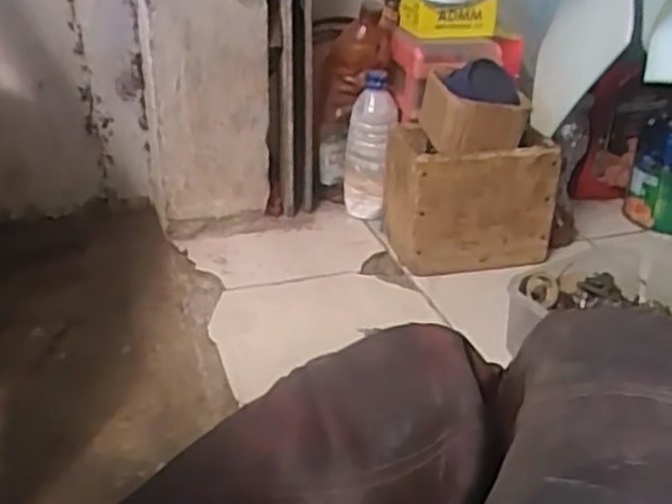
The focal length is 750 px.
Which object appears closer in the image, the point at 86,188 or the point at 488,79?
the point at 488,79

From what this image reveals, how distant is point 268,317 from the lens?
3.061ft

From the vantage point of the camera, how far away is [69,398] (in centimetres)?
79.1

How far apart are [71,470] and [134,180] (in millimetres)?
519

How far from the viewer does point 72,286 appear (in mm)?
966

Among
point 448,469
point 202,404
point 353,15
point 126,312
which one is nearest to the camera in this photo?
point 448,469

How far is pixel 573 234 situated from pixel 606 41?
27.2cm

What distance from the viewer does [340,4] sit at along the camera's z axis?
1108mm

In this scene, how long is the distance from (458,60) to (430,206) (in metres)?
0.23

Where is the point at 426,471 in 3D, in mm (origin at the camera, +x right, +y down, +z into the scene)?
(66, 160, 554)

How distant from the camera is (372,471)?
0.58 metres

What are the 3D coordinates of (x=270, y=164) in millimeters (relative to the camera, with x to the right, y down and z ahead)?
(-96, -129, 1109)

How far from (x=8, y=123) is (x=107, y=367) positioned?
1.384ft

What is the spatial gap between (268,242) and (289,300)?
0.14 m

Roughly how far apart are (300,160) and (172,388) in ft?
1.53

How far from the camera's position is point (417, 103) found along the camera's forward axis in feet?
3.55

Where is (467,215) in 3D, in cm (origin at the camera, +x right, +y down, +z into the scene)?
(17.1, -4.7, 98.2)

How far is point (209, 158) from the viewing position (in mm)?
1048

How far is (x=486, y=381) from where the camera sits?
685 millimetres

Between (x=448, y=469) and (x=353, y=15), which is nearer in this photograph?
(x=448, y=469)

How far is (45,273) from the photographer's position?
3.259ft

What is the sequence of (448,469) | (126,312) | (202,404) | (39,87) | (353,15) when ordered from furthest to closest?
(353,15), (39,87), (126,312), (202,404), (448,469)

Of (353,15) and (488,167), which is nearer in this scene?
(488,167)
